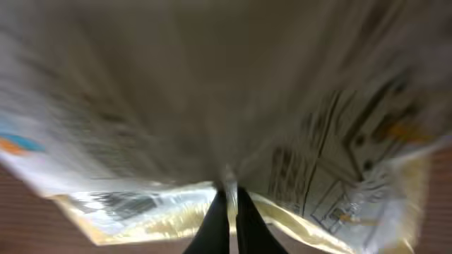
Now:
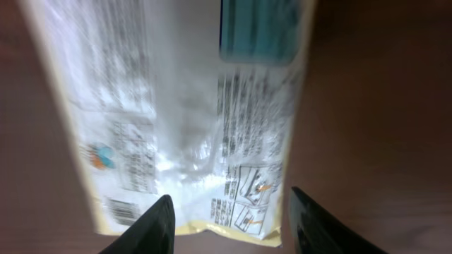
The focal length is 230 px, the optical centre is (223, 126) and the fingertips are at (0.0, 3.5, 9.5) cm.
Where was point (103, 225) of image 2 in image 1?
[90, 232]
